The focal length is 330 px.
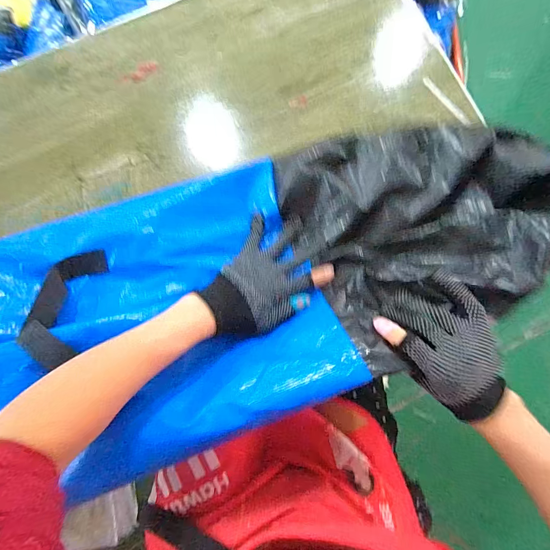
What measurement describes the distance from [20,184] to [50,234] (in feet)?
0.506

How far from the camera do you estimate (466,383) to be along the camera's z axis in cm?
31.4

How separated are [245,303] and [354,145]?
0.807 ft

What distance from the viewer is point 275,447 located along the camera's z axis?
1.512 ft

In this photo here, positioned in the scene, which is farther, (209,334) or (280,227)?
(280,227)

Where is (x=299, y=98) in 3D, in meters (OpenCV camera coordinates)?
(0.035, -0.253, 0.507)

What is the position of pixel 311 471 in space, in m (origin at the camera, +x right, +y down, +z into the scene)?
(0.050, 0.273, 0.435)

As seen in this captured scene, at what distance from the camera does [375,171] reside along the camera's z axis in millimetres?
415

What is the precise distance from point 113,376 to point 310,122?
16.48 inches

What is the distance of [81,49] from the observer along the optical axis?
0.571m

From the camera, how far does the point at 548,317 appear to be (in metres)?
0.850

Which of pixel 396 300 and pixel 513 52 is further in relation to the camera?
pixel 513 52

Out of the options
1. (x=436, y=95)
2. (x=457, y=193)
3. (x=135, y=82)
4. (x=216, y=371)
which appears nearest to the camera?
(x=216, y=371)

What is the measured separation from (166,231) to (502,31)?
1.293m

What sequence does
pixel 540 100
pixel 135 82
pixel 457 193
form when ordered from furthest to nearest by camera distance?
1. pixel 540 100
2. pixel 135 82
3. pixel 457 193

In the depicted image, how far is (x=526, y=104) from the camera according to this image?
1.054 metres

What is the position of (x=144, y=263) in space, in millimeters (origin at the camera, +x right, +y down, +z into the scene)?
(-170, -12, 434)

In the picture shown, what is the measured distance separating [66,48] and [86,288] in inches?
16.74

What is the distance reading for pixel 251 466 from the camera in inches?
17.43

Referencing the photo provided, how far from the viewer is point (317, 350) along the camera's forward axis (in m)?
0.346

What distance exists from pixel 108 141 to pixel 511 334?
976mm

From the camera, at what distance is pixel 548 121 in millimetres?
1049

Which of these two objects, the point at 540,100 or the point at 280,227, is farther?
the point at 540,100
